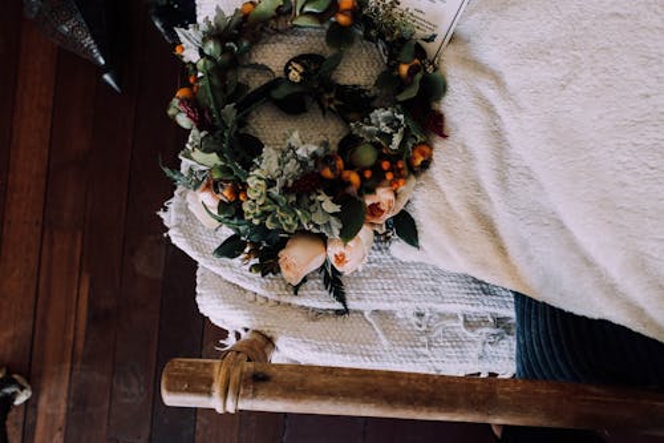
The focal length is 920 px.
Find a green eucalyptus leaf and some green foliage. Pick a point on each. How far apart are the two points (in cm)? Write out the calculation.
Green eucalyptus leaf: pixel (351, 217), depth: about 103.0 cm
Green foliage: pixel (333, 284), depth: about 113.7 cm
Difference in the image plane: about 8.4 cm
Depth difference = 113.7 - 103.0 = 10.7 cm
Distance = sqrt(difference in the image plane^2 + depth difference^2) = sqrt(8.4^2 + 10.7^2) = 13.6 cm
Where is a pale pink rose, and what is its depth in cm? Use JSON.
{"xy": [302, 257], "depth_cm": 106.2}
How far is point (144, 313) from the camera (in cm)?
166.5
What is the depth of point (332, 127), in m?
1.062
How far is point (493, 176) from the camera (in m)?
1.028
